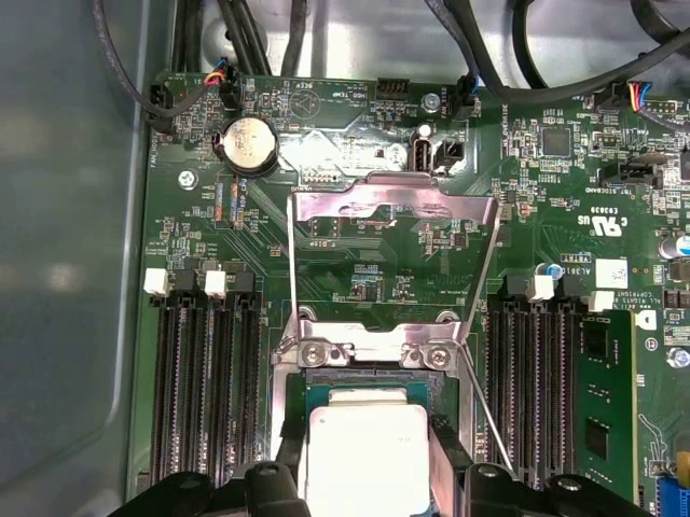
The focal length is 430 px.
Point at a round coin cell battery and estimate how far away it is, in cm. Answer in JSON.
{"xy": [249, 143], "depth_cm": 16.3}
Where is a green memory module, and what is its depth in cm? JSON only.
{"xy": [604, 397], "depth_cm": 14.5}
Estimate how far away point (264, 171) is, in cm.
16.7
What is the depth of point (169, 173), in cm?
16.6
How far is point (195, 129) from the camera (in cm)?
16.8
